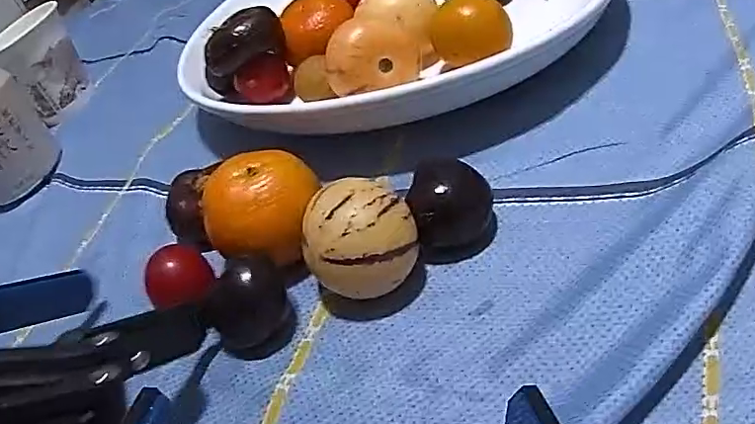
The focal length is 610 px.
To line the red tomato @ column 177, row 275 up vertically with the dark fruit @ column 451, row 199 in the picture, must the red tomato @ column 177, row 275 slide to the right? yes
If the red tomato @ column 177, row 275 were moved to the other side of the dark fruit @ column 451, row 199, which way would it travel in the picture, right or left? right
